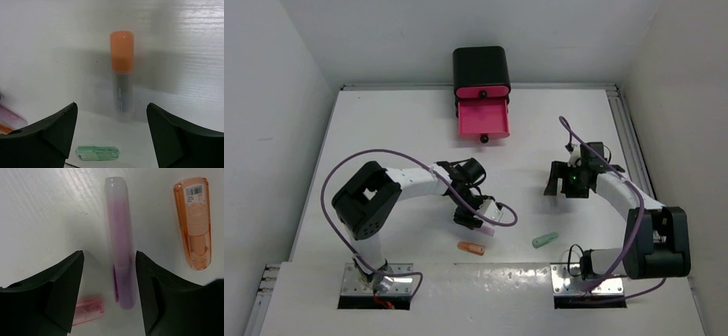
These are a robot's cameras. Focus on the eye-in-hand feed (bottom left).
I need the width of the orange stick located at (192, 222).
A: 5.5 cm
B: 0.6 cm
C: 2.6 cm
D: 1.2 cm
C
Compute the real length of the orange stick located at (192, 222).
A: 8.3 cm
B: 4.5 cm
A
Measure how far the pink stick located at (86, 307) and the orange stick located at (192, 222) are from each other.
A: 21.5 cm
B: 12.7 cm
B
